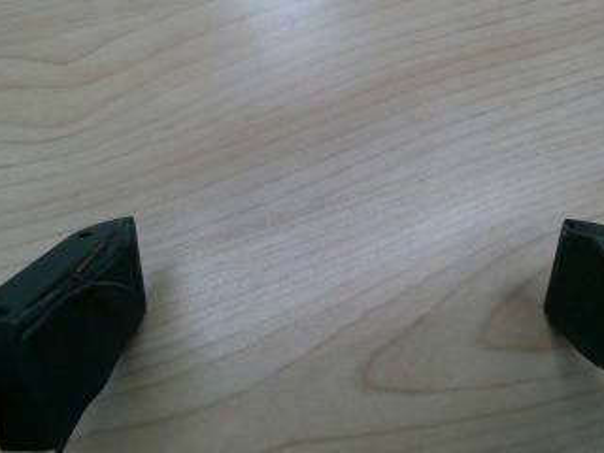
Input: Is the distance from the camera to the spot at pixel (223, 380) smaller than the distance from the camera to the spot at pixel (61, 148)?
A. Yes
B. No
Output: A.
Input: From where this photo was taken, how far away is the spot at pixel (508, 263)?
A. 19.3 cm
B. 10.0 cm
C. 37.4 cm
D. 72.5 cm
Output: B.
Input: The spot at pixel (463, 100) is how far from the camera?
A. 3.7 cm
B. 12.0 cm
C. 5.5 cm
D. 8.1 cm
Output: B.
Input: Find the depth of the spot at pixel (329, 263).
A. 10.0 cm
B. 4.6 cm
Output: A.
Input: So how far away from us is the spot at pixel (223, 193) in this picture?
A. 6.2 cm
B. 10.8 cm
C. 18.8 cm
D. 3.6 cm
Output: B.
Input: distance camera the spot at pixel (427, 48)
A. 8.6 cm
B. 12.9 cm
Output: B.
Input: Could you work out the distance between the spot at pixel (223, 380) and the spot at pixel (508, 263)?
A. 7.3 cm
B. 12.3 cm
Output: A.
